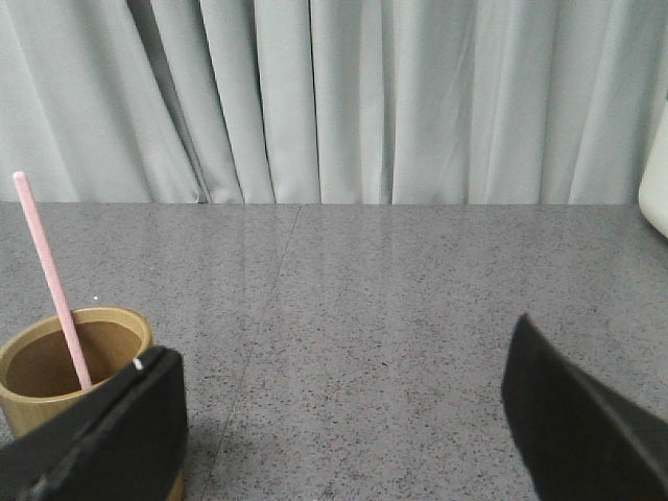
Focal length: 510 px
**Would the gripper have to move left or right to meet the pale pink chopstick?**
Left.

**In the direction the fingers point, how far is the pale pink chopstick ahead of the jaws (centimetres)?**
19.2 centimeters.

